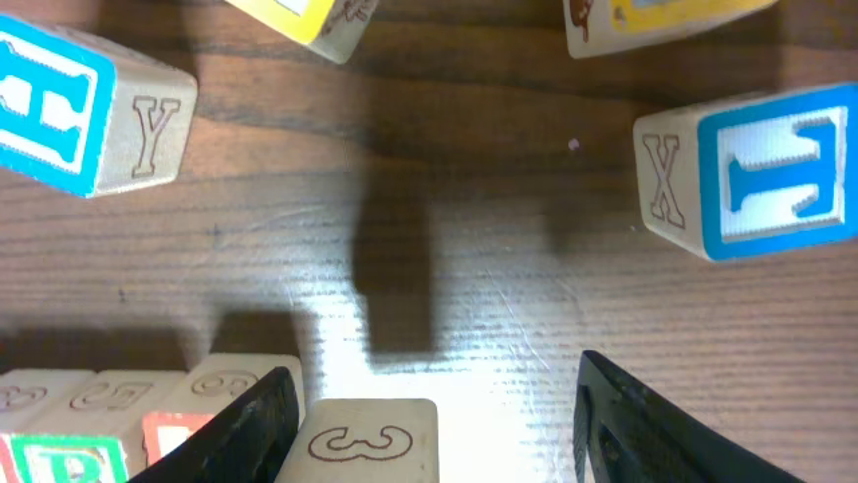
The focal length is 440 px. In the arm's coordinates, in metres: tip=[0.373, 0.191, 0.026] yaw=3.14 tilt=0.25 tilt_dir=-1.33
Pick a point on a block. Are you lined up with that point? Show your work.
Block: pixel (746, 163)
Where the gripper would land: (423, 399)
Gap right in the image ≈ 0.062 m
Gap up in the image ≈ 0.051 m
Image right, in the arm's axes = (cos(yaw), sin(yaw)) = (cos(3.14), sin(3.14)) = (-1.000, 0.002)
Image up, in the arm's axes = (-sin(yaw), cos(yaw)) = (-0.002, -1.000)
Move = gap right × image right + gap up × image up = 0.062 × (-1.000, 0.002) + 0.051 × (-0.002, -1.000) = (-0.062, -0.051) m
New position = tip + move = (0.373, 0.191) + (-0.062, -0.051) = (0.311, 0.140) m
Length of the move = √((-0.062)² + (-0.051)²) = 0.080 m
Lined up (within 0.02 m)? 0.080 ≥ 0.02, so no
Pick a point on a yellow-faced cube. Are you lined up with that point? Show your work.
Yellow-faced cube: pixel (323, 24)
Where the gripper would land: (423, 399)
Gap right in the image ≈ -0.020 m
Gap up in the image ≈ 0.076 m
Image right, in the arm's axes = (cos(yaw), sin(yaw)) = (cos(3.14), sin(3.14)) = (-1.000, 0.002)
Image up, in the arm's axes = (-sin(yaw), cos(yaw)) = (-0.002, -1.000)
Move = gap right × image right + gap up × image up = -0.020 × (-1.000, 0.002) + 0.076 × (-0.002, -1.000) = (0.020, -0.076) m
New position = tip + move = (0.373, 0.191) + (0.020, -0.076) = (0.393, 0.115) m
Length of the move = √(0.020² + (-0.076)²) = 0.079 m
Lined up (within 0.02 m)? 0.079 ≥ 0.02, so no
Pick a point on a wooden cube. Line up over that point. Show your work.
Wooden cube: pixel (611, 26)
Where the gripper would land: (423, 399)
Gap right in the image ≈ 0.035 m
Gap up in the image ≈ 0.075 m
Image right, in the arm's axes = (cos(yaw), sin(yaw)) = (cos(3.14), sin(3.14)) = (-1.000, 0.002)
Image up, in the arm's axes = (-sin(yaw), cos(yaw)) = (-0.002, -1.000)
Move = gap right × image right + gap up × image up = 0.035 × (-1.000, 0.002) + 0.075 × (-0.002, -1.000) = (-0.035, -0.075) m
New position = tip + move = (0.373, 0.191) + (-0.035, -0.075) = (0.338, 0.116) m
Length of the move = √((-0.035)² + (-0.075)²) = 0.083 m
Lined up before the move (within 0.02 m)? 0.083 ≥ 0.02, so no
